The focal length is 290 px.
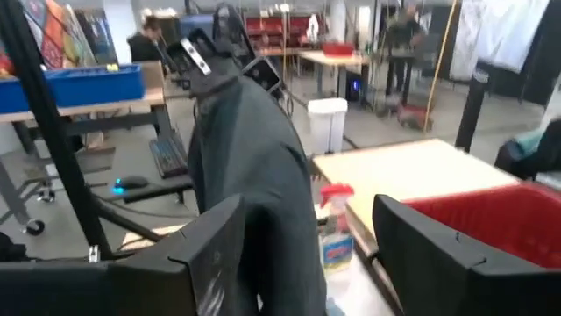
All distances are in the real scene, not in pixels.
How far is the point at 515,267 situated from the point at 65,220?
291.4 centimetres

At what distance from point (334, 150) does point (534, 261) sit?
2459 millimetres

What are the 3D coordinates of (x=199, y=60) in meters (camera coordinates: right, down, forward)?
(-0.106, -0.123, 0.349)

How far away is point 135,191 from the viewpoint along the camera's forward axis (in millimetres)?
1109

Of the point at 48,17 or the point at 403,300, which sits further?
the point at 48,17

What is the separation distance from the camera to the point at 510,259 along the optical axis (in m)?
0.06

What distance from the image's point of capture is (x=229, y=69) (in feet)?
1.15

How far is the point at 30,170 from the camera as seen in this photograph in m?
2.28

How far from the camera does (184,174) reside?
1211 mm

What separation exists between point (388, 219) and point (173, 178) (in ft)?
3.92

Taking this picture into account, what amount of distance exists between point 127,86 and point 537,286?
2.28 meters

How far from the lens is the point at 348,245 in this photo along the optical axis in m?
0.77

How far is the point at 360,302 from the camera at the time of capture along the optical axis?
721mm

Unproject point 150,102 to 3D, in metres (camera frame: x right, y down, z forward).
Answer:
(-0.970, -0.411, 2.030)

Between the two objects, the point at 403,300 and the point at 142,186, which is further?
the point at 142,186

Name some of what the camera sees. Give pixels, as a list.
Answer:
- cloth (254, 175)

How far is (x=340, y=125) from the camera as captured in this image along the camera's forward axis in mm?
3076

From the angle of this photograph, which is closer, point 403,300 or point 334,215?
point 403,300
